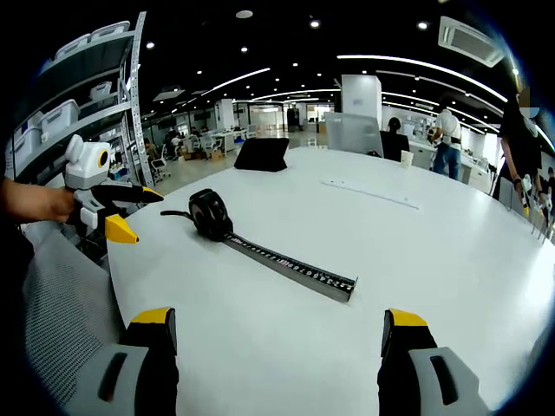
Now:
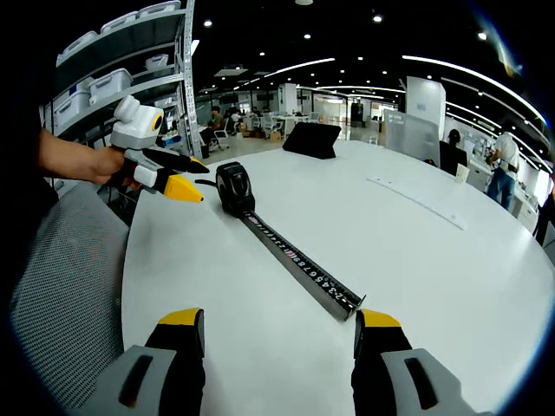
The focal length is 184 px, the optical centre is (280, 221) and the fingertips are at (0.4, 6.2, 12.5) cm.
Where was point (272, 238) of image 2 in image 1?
[261, 253]
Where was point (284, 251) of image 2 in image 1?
[276, 261]
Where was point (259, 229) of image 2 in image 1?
[245, 247]
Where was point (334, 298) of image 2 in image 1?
[333, 286]
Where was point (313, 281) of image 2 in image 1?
[311, 278]
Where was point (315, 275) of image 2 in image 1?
[311, 273]
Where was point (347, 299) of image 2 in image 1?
[345, 284]
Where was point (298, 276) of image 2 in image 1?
[296, 277]
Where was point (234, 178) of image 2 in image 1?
[212, 205]
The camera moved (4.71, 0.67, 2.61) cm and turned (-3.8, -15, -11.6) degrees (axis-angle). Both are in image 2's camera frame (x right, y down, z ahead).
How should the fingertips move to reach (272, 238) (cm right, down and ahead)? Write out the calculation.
In image 1: (261, 253)
Lens distortion: small
With the camera's turn undone = (261, 253) rotated by (3.8, 15, 11.6) degrees = (304, 241)
Disparity in x = 304 − 272 = 32 px
Pixels from centre = 304 − 280 = 24 px
Depth = (focal length × move right − pixels from centre × move ahead) ÷ disparity = (184 × 4.71 − 24 × 2.61) ÷ 32 = (866.64 − 62.64) ÷ 32 = 804 ÷ 32 = 25.1 cm
Right of the camera = (x − centre x) × depth ÷ focal length = (272 − 280) × 25.1 ÷ 184 = -1.1 cm
Down from the camera = (y − centre y) × depth ÷ focal length = (238 − 221) × 25.1 ÷ 184 = 2.3 cm
From the fingertips = (right, down, depth) − fingertips = (-1.1, 2.3, 25.1) − (0.4, 6.2, 12.5) = (-1.5, -3.9, 12.6) cm
Would the fingertips close on that exact spot? no
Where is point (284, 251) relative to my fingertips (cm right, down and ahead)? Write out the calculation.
In image 1: (276, 261)
Lens distortion: small
With the camera's turn undone = (276, 261) rotated by (3.8, 15, 11.6) degrees = (318, 252)
Disparity in x = 318 − 284 = 34 px
Pixels from centre = 318 − 280 = 38 px
Depth = (focal length × move right − pixels from centre × move ahead) ÷ disparity = (184 × 4.71 − 38 × 2.61) ÷ 34 = (866.64 − 99.18) ÷ 34 = 767.46 ÷ 34 = 22.6 cm
Right of the camera = (x − centre x) × depth ÷ focal length = (284 − 280) × 22.6 ÷ 184 = 0.5 cm
Down from the camera = (y − centre y) × depth ÷ focal length = (251 − 221) × 22.6 ÷ 184 = 3.7 cm
From the fingertips = (right, down, depth) − fingertips = (0.5, 3.7, 22.6) − (0.4, 6.2, 12.5) = (0.1, -2.5, 10.1) cm
Would the fingertips close on that exact spot? no
